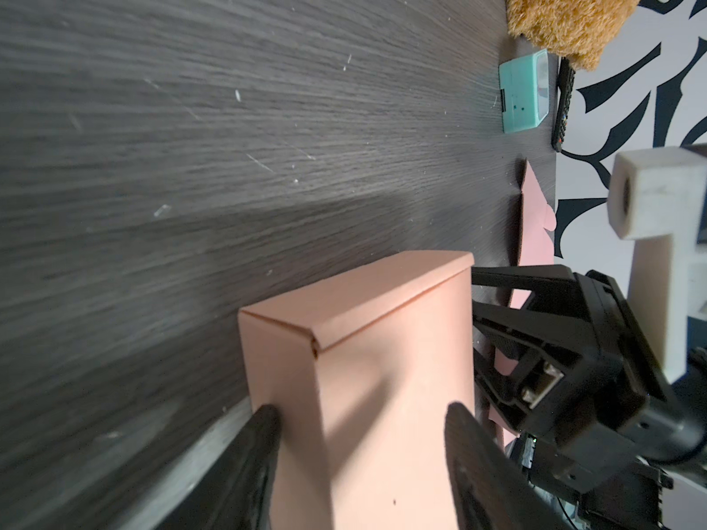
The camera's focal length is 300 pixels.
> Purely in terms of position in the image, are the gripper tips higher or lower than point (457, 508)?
higher
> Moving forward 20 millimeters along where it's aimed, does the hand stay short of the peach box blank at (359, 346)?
no
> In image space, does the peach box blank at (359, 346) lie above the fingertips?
yes
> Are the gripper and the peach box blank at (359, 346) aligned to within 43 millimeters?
yes
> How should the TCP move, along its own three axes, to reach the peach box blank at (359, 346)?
right by 1 millimeter, up by 24 millimeters, forward by 7 millimeters
